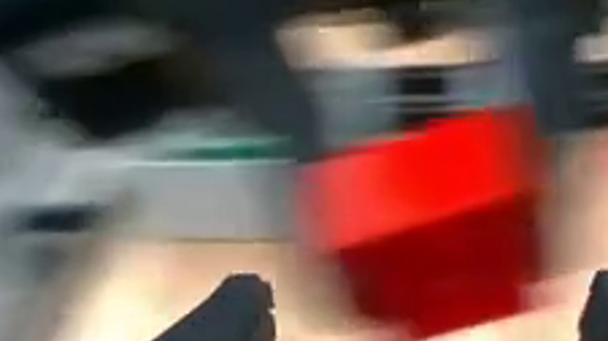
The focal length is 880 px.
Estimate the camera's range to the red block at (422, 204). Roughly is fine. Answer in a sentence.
Looking through the camera, the red block at (422, 204) is about 14 cm away.

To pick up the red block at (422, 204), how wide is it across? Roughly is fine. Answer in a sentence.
The red block at (422, 204) is roughly 3 cm across.

